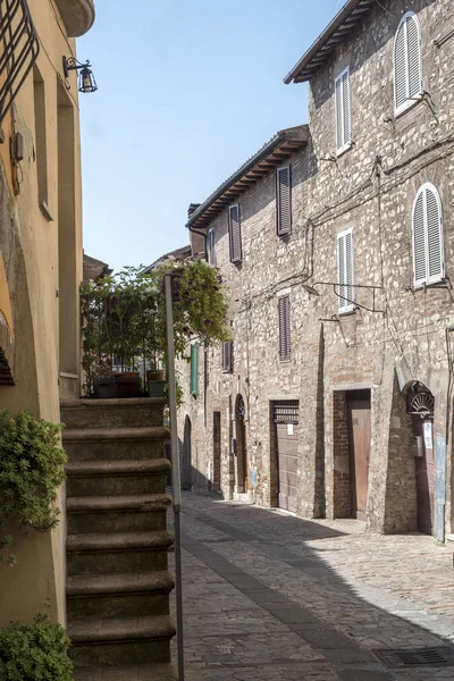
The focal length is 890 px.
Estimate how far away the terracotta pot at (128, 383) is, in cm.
721.3
